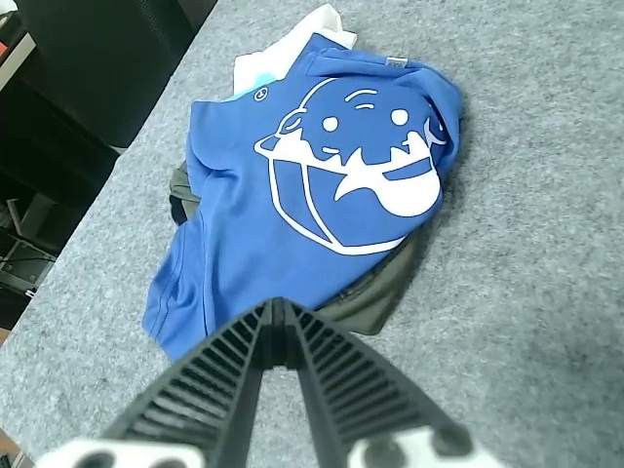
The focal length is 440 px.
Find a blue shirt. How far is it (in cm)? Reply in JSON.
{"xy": [315, 170], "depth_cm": 26.6}
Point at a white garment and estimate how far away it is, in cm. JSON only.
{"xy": [274, 62], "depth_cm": 36.9}
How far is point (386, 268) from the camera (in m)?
0.258
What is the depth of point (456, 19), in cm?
35.8
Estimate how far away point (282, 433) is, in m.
0.262
